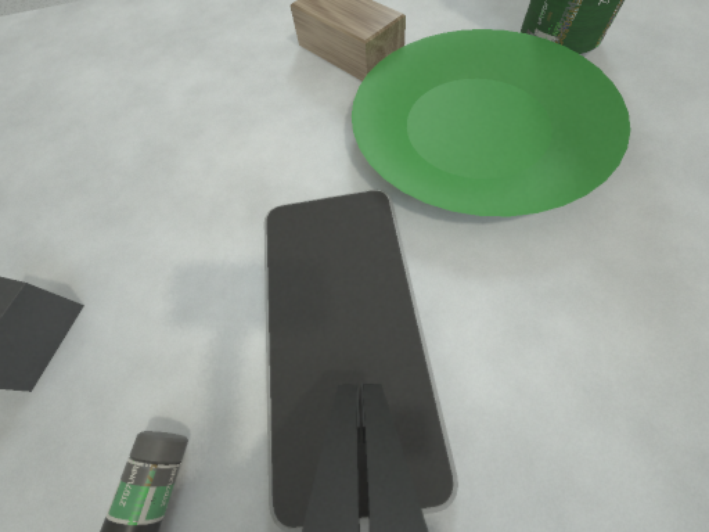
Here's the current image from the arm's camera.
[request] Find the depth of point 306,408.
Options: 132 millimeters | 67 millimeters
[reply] 132 millimeters
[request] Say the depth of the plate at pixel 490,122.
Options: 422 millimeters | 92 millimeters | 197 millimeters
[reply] 197 millimeters
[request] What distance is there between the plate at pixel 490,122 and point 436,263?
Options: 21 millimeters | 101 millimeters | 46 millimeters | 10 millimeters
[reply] 101 millimeters
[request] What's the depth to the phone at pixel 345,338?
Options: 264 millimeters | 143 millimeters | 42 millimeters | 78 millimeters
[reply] 143 millimeters
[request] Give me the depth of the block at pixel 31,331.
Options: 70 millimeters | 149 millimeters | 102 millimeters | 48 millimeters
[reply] 149 millimeters
